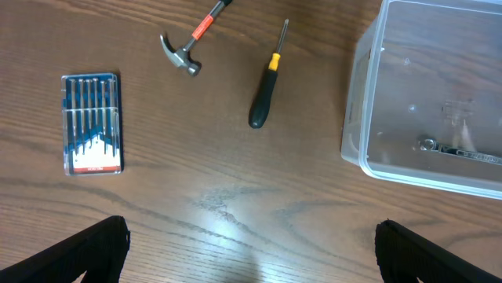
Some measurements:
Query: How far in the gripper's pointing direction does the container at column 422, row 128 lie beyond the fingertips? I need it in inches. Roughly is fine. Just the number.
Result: 9
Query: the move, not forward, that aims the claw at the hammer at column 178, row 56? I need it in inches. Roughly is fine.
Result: 4 left, 1 up
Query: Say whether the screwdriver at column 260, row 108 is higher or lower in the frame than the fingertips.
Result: Higher
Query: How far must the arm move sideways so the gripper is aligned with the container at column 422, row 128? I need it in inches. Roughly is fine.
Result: 9 right
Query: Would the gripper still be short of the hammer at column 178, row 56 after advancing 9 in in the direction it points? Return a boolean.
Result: True
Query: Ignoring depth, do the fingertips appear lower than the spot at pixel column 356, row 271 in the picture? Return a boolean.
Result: False
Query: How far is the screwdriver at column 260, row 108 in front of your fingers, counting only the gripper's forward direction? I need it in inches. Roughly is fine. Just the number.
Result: 9
